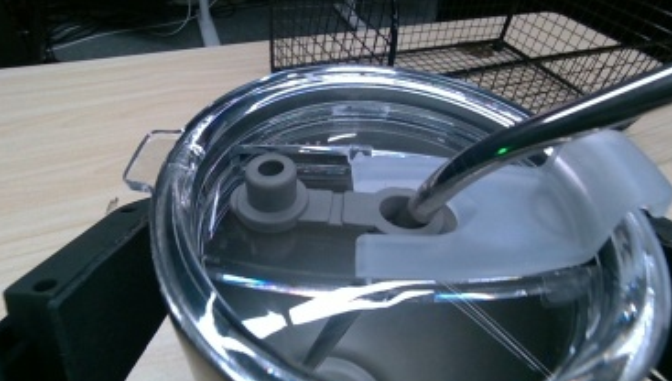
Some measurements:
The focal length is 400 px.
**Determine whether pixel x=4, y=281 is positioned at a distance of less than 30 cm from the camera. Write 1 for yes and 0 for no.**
1

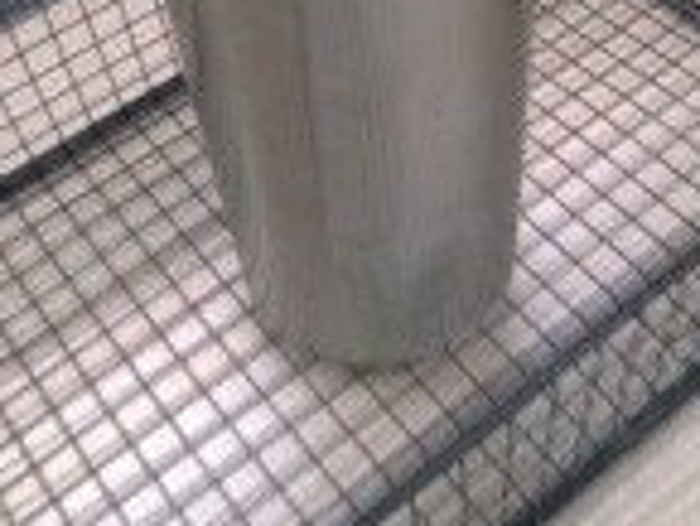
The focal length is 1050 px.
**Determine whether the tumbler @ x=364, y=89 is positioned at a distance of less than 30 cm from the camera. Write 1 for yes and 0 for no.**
1

